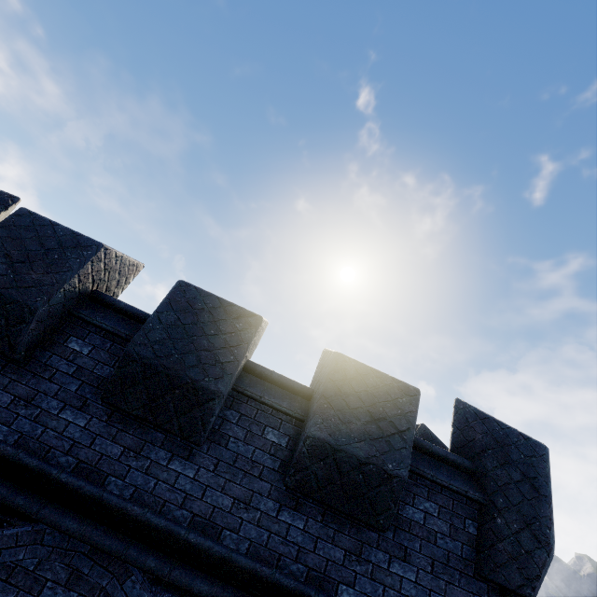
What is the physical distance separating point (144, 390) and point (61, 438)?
1.11 meters

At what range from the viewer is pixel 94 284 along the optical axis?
450 cm

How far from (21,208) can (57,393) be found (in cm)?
274

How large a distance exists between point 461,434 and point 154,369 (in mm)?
4732

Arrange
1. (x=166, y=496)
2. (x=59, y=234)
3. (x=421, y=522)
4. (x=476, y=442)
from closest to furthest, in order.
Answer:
(x=166, y=496) < (x=421, y=522) < (x=59, y=234) < (x=476, y=442)

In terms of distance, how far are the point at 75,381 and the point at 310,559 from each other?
3.67 meters

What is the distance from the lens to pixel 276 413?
4.21 metres

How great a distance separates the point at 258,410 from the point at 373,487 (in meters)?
1.73

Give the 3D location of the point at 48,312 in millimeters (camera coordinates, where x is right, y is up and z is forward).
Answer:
(-3269, -189, 3910)

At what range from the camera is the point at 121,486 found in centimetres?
349

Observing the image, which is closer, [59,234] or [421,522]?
[421,522]

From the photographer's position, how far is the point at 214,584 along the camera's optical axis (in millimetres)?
3324

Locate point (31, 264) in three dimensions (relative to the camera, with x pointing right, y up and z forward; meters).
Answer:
(-3.56, 0.45, 3.97)

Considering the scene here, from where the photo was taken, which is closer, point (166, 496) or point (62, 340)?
point (166, 496)

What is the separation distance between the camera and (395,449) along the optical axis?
12.5 ft

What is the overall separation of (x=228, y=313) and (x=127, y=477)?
7.43ft

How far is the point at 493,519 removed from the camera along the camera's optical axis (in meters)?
4.01

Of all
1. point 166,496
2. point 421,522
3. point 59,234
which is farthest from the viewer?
point 59,234

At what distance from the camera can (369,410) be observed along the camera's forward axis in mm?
3986

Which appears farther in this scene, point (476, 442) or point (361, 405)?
point (476, 442)

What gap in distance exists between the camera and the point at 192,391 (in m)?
3.69

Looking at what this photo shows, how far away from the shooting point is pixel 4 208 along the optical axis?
5137mm

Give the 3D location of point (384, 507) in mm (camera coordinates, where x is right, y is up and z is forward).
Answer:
(1048, -2543, 3625)
